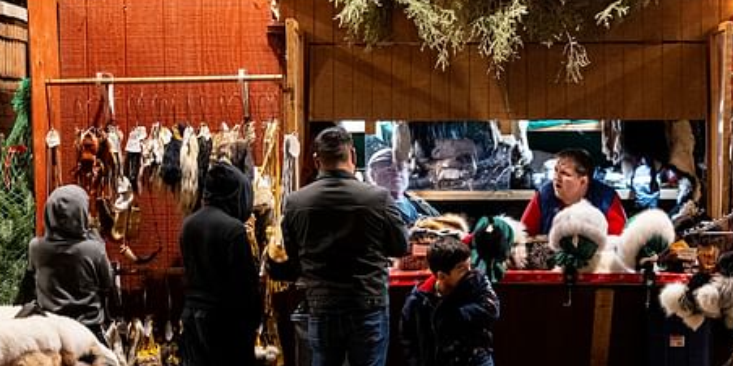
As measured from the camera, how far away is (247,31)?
932 cm

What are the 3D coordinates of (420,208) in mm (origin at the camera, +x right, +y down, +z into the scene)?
(340, 157, 9591)

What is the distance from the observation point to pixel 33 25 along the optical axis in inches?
360

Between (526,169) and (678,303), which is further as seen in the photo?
(526,169)

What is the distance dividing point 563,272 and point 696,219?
1052 millimetres

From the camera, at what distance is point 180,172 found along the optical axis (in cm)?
885

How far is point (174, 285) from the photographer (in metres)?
9.26

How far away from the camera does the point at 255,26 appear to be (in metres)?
9.32

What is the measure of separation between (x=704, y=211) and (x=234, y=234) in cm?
293

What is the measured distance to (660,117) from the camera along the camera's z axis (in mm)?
9081

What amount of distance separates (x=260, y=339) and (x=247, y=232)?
876 millimetres

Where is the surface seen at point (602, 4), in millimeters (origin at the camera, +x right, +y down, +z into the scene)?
(1369, -1042, 8842)

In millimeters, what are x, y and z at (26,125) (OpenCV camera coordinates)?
(-2020, -342, 9286)

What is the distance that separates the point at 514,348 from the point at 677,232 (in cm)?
125

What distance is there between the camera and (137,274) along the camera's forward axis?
366 inches

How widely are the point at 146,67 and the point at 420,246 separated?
2039 millimetres

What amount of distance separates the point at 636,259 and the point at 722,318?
813 mm

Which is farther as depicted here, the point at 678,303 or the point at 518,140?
the point at 518,140

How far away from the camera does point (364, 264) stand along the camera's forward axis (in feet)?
25.5

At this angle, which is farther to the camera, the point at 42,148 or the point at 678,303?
the point at 42,148

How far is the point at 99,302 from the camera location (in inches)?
336
